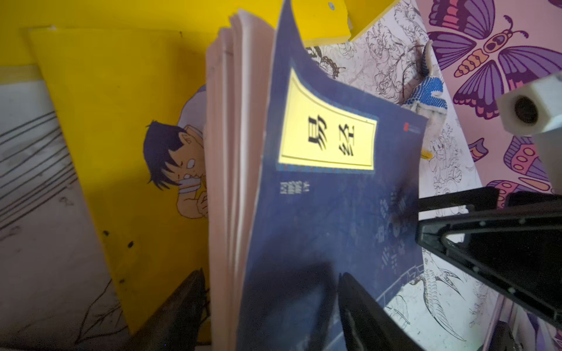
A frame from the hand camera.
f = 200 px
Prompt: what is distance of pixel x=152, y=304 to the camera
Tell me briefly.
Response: Looks like 10.0 cm.

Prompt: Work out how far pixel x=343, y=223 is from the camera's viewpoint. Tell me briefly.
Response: Depth: 11.1 cm.

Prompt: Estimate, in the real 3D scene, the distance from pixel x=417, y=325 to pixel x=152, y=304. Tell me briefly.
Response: I get 27.8 cm.

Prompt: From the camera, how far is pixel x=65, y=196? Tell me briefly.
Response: 10.3 cm from the camera.

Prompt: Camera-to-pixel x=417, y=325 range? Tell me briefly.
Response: Depth: 22.3 cm.

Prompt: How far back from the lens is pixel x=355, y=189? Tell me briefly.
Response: Roughly 11.9 cm from the viewpoint.

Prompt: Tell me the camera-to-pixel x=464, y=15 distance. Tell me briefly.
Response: It's roughly 39.4 cm from the lens.

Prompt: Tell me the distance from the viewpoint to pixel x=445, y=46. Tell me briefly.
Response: Close to 42.9 cm.

